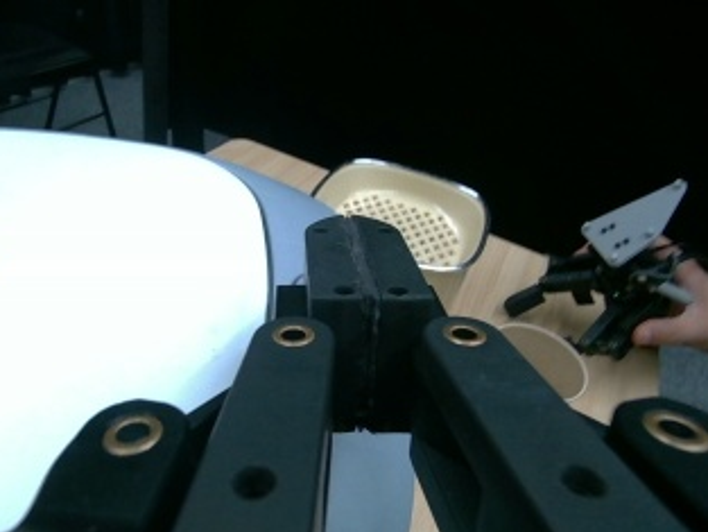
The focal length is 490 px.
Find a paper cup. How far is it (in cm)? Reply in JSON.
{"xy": [553, 356], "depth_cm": 40.9}
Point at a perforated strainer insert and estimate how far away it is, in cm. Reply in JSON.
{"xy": [376, 189], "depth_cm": 45.3}
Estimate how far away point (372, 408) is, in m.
0.09
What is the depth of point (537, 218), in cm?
96.1
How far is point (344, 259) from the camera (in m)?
0.10
